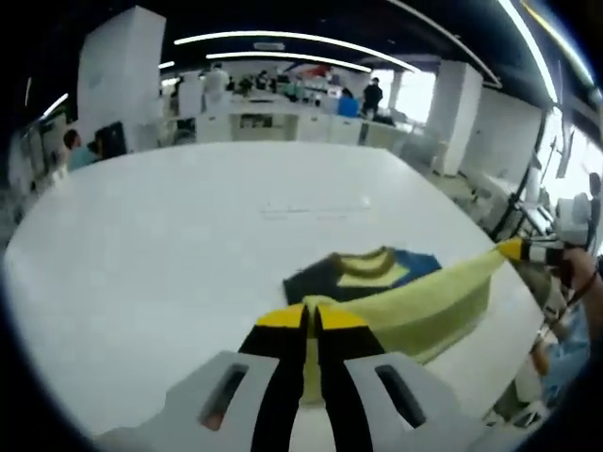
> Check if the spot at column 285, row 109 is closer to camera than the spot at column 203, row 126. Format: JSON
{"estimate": false}
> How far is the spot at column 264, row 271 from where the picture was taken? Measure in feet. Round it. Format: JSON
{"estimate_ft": 1}
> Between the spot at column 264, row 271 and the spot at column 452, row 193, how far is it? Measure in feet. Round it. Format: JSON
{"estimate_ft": 12}
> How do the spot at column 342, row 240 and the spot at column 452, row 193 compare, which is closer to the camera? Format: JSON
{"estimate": "spot at column 342, row 240"}
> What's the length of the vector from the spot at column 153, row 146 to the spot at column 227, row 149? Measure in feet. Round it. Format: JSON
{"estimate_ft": 6}
